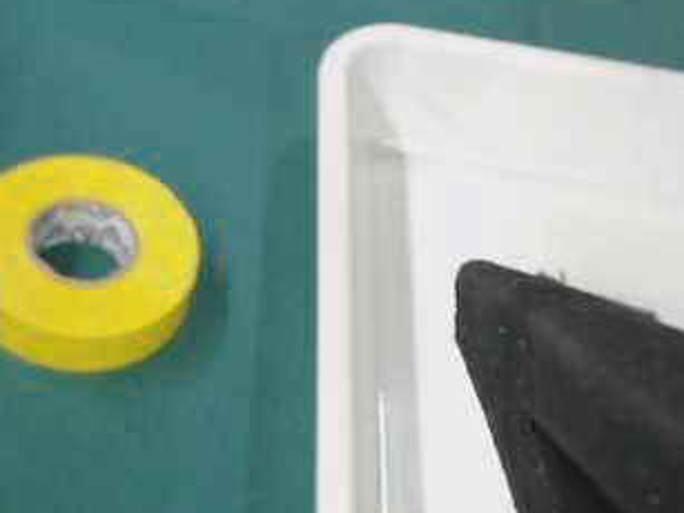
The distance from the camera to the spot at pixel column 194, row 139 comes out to fifty centimetres.
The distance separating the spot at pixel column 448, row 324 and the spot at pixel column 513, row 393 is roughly thirty-four centimetres.
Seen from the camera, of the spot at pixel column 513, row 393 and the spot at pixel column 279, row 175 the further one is the spot at pixel column 279, row 175.
